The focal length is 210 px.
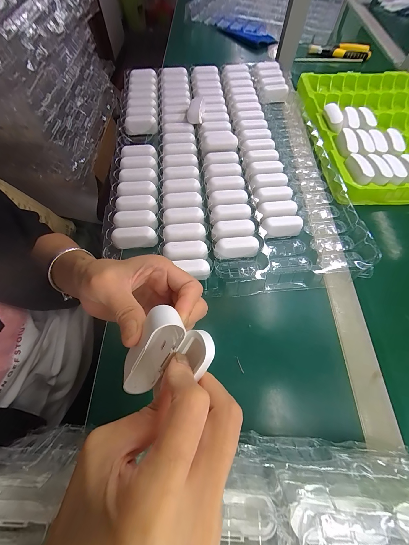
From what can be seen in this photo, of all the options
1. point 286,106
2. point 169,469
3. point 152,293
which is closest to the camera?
point 169,469

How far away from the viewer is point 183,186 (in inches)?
13.84

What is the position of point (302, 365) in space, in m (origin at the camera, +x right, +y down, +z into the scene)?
(0.330, 0.313, 0.723)

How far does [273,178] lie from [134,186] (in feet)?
0.755

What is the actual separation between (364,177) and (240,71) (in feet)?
1.291

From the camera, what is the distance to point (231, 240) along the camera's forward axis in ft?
0.999

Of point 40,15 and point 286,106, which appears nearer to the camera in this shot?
point 286,106

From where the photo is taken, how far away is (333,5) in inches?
30.48

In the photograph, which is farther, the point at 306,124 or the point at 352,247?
the point at 306,124

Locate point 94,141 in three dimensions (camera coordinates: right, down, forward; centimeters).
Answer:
(-44.3, -52.5, 85.9)

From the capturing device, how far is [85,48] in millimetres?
801

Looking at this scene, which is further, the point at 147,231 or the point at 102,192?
the point at 102,192

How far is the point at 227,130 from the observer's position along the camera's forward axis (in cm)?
41.1

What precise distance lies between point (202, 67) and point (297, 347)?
0.848 meters

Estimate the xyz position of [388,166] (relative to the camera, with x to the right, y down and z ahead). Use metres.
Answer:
(0.311, -0.179, 0.362)

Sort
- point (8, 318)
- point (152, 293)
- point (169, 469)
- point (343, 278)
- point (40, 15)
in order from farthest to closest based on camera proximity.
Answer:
1. point (40, 15)
2. point (343, 278)
3. point (8, 318)
4. point (152, 293)
5. point (169, 469)

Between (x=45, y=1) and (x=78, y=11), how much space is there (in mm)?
168

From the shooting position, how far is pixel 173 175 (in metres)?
0.359

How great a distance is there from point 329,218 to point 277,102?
1.057ft

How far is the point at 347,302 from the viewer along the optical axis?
294 mm

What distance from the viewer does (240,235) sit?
12.21 inches

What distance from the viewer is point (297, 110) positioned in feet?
1.549

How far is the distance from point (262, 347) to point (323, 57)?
91.0 cm
